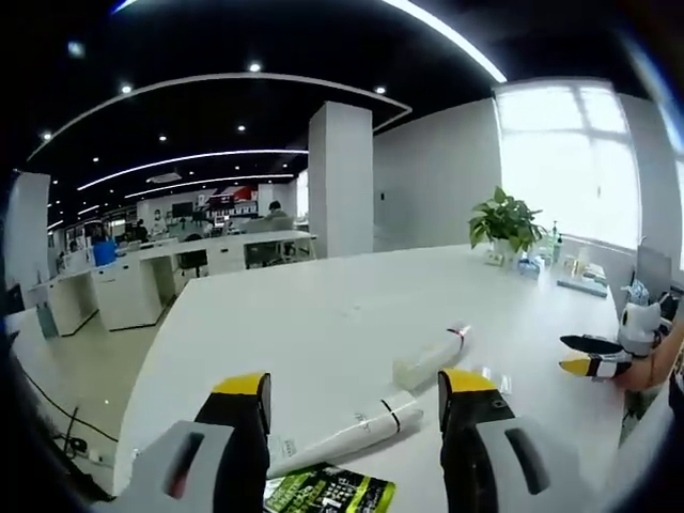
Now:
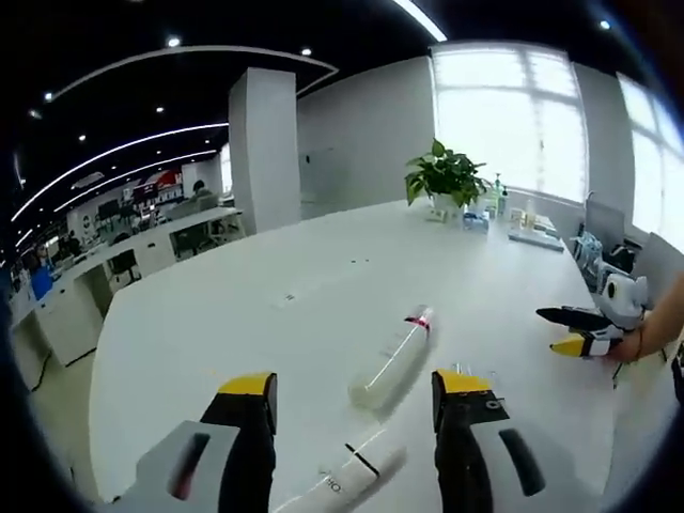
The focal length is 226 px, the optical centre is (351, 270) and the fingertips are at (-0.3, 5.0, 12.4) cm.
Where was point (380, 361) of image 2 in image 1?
[422, 352]
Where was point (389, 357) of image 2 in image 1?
[430, 351]
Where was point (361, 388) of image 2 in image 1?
[405, 367]
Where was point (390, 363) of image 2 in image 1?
[430, 356]
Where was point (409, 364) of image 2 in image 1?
[443, 363]
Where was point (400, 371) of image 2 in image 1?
[435, 365]
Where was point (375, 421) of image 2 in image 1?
[409, 394]
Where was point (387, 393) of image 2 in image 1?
[422, 379]
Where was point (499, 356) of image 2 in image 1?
[519, 370]
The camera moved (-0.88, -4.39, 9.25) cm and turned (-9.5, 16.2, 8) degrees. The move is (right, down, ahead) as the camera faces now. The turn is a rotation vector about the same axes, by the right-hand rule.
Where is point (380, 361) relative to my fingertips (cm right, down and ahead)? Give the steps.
Match in image 1: (422, 352)
Lens distortion: small
Without the rotation = (422, 352) rotated by (9.5, -16.2, -8) degrees = (362, 303)
Parallax in y = 303 - 361 = -58 px
Pixels from centre = 303 - 270 = 33 px
Depth = (focal length × move down - pixels from centre × move ahead) / parallax = (226 × (-4.39) - 33 × 9.25) / (-58) = (-992.14 - 305.25) / (-58) = -1297.39 / (-58) = 22.4 cm
Right of the camera ≈ 3.0 cm
Down from the camera ≈ 9.6 cm
Offset = (right, down, depth) - fingertips = (3.0, 9.6, 22.4) - (-0.3, 5.0, 12.4) = (3.3, 4.6, 10.0) cm
Between the fingers? no
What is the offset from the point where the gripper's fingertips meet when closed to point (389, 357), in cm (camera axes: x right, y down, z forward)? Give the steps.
Match in image 1: (430, 351)
Lens distortion: small
Without the rotation = (430, 351) rotated by (9.5, -16.2, -8) degrees = (368, 301)
Parallax in y = 301 - 357 = -56 px
Pixels from centre = 301 - 270 = 31 px
Depth = (focal length × move down - pixels from centre × move ahead) / parallax = (226 × (-4.39) - 31 × 9.25) / (-56) = (-992.14 - 286.75) / (-56) = -1278.89 / (-56) = 22.8 cm
Right of the camera ≈ 4.1 cm
Down from the camera ≈ 9.4 cm
Offset = (right, down, depth) - fingertips = (4.1, 9.4, 22.8) - (-0.3, 5.0, 12.4) = (4.4, 4.4, 10.4) cm
Between the fingers? no
